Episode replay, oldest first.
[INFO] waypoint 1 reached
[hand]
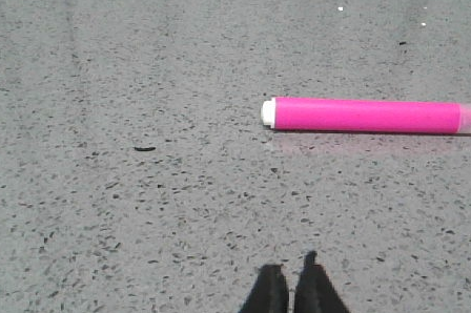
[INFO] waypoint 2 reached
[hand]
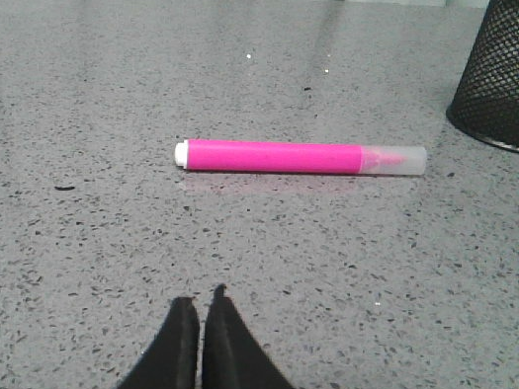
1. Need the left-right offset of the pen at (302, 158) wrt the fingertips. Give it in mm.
Close to 54 millimeters right.
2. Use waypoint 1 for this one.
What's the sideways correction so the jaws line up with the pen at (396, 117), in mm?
Maybe 53 millimeters right.
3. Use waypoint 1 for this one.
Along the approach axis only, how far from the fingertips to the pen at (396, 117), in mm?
About 145 millimeters.
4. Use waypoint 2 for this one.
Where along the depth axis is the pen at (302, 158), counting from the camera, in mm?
It's 253 millimeters away.
